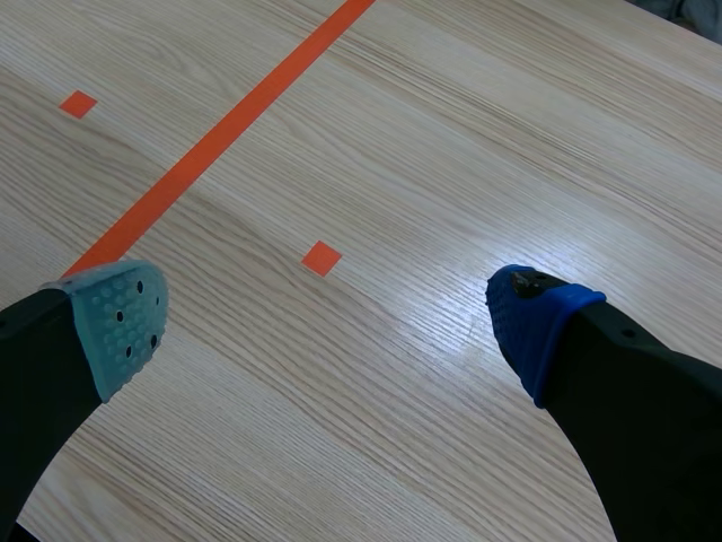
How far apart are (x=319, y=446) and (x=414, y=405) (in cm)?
6.0

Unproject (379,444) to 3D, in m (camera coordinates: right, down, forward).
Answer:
(0.007, 0.102, 0.256)

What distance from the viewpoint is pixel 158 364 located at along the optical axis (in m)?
0.26

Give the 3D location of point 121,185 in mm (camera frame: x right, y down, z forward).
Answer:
(-172, -58, 305)

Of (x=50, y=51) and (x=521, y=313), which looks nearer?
(x=521, y=313)

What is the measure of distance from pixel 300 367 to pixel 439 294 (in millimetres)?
102

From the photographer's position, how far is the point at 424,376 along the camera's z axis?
27.4 cm

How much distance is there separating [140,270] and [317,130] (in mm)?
258

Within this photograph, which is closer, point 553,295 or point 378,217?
point 553,295

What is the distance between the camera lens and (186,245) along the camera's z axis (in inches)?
11.51

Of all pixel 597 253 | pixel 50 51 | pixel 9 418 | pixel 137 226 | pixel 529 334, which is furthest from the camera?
pixel 50 51

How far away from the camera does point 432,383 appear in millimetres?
272

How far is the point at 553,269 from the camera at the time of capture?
12.25 inches

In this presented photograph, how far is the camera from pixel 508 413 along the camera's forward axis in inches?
10.60

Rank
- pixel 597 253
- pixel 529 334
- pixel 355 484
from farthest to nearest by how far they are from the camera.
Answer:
pixel 597 253
pixel 355 484
pixel 529 334

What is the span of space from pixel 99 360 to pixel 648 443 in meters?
0.11

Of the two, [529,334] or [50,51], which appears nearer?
[529,334]

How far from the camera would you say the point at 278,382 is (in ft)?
0.87

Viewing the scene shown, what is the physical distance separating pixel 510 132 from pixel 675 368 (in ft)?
1.06

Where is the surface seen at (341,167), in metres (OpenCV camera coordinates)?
(-0.020, -0.075, 0.328)

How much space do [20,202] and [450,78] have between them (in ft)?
1.10

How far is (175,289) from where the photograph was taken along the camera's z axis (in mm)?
280

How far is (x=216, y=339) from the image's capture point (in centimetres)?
27.0
